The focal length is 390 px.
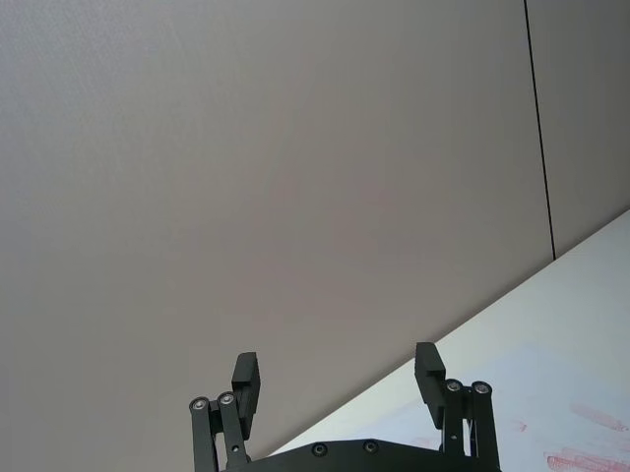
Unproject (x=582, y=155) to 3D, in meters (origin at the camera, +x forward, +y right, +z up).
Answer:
(0.570, 0.394, 0.110)

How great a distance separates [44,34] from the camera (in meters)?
0.253

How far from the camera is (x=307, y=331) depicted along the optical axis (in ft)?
1.258

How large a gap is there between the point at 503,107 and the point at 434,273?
222 millimetres

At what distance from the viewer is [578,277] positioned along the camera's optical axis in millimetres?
505

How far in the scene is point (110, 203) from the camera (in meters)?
0.285

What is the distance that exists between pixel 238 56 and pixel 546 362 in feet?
1.333

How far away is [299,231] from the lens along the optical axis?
36.4cm

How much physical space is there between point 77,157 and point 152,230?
7.2 cm

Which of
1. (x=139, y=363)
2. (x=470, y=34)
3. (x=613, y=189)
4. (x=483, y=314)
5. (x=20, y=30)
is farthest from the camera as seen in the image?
(x=613, y=189)

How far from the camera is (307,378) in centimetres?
39.0

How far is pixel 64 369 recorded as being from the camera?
28.5 centimetres

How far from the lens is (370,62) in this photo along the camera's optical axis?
37.6 centimetres

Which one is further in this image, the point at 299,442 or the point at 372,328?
the point at 372,328

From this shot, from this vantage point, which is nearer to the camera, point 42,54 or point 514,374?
point 42,54

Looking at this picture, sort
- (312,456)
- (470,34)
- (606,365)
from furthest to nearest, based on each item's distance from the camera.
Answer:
(470,34) > (606,365) > (312,456)

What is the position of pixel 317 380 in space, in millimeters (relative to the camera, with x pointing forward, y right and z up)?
(396, 1, -153)

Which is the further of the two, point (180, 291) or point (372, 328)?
point (372, 328)

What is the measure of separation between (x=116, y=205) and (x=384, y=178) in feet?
0.821

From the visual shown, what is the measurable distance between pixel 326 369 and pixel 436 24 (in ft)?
1.250

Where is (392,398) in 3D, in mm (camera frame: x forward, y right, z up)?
(395, 77, -172)

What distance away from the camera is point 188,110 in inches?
11.90

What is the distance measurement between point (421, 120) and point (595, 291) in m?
0.303
